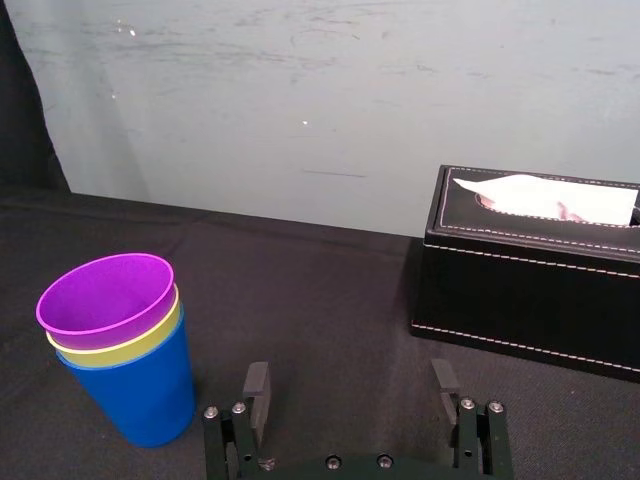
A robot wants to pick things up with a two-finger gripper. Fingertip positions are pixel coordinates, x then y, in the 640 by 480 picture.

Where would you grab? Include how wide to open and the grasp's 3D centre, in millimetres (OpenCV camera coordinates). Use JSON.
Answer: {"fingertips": [[34, 368], [200, 299]], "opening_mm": 84, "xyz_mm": [-107, 46, 211]}

